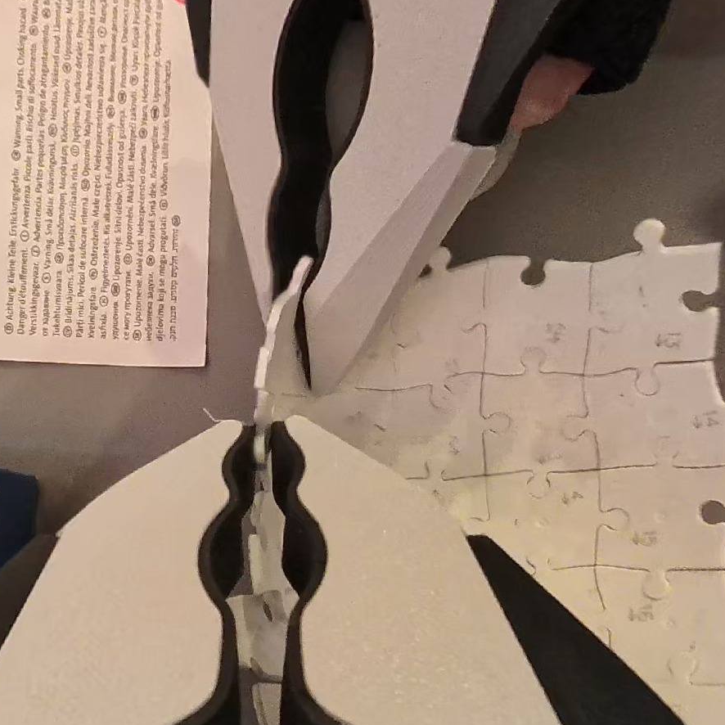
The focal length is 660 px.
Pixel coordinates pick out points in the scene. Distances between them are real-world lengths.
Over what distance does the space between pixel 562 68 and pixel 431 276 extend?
0.052 meters

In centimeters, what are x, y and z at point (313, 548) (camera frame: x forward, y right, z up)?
(9.0, -0.7, -2.7)

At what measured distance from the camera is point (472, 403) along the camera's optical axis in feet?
0.566

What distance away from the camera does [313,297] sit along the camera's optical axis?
14.2cm

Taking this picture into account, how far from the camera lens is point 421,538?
0.093m

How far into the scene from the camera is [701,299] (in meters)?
0.216

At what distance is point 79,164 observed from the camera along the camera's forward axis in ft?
0.616

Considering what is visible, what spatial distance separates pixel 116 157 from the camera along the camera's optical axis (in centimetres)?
19.1

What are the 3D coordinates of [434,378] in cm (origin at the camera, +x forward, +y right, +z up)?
(17.3, 1.7, -0.6)

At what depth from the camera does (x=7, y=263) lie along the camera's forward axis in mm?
176

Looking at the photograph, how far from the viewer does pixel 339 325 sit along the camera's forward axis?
145mm

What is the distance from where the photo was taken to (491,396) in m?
0.172

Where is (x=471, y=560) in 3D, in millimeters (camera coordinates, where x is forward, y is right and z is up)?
(89, 14, -28)
